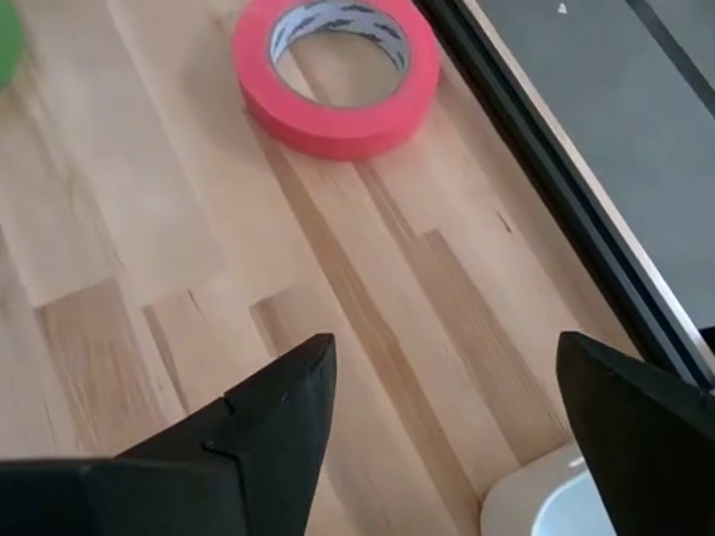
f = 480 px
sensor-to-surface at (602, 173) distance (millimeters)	1327
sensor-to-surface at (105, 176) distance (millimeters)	278
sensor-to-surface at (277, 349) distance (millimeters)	259
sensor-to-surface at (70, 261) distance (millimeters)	263
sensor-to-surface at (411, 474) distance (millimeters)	245
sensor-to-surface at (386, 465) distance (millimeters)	246
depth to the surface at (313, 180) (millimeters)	288
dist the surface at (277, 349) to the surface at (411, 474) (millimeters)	95
